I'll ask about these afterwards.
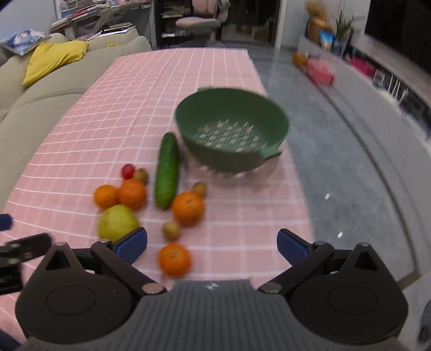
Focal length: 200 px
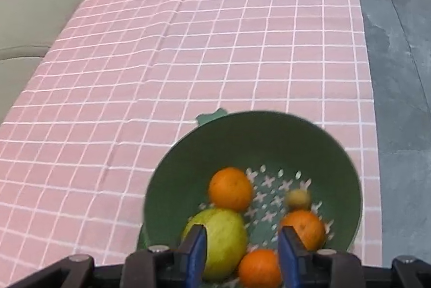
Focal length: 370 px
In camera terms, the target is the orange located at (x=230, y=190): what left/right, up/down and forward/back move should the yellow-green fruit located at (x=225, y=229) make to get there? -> Right: 0.4 cm; up: 3.4 cm; forward: 2.5 cm
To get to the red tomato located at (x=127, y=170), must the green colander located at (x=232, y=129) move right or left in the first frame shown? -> Left
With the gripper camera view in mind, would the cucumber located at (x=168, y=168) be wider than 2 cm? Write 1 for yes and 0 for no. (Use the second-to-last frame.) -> 1
